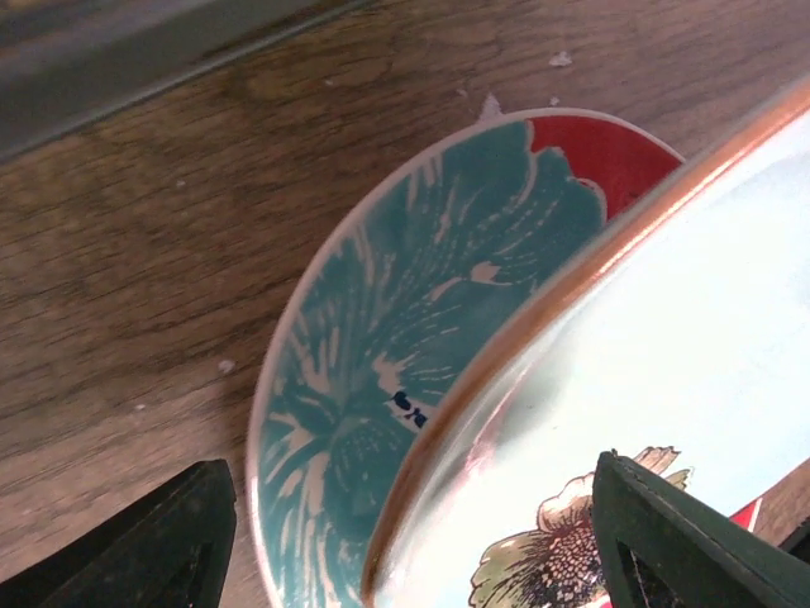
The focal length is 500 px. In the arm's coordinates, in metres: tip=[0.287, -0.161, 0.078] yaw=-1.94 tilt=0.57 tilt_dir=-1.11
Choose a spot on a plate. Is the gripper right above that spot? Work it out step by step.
Plate: pixel (453, 241)
Going straight down, the gripper lands at: (343, 428)
Gap right in the picture ≈ 0.036 m
Gap up in the picture ≈ 0.054 m
Picture right, in the arm's axes = (cos(yaw), sin(yaw)) = (cos(-1.94), sin(-1.94)) = (-0.361, -0.933)
Picture up, in the arm's axes = (-sin(yaw), cos(yaw)) = (0.933, -0.361)
Move = gap right * picture right + gap up * picture up = 0.036 * (-0.361, -0.933) + 0.054 * (0.933, -0.361) = (0.037, -0.053) m
Goal = tip + move = (0.287, -0.161) + (0.037, -0.053) = (0.324, -0.214) m
Distance to move = sqrt(0.037^2 + (-0.053)^2) = 0.065 m
Lined up (within 0.02 m)? 0.065 >= 0.02, so no
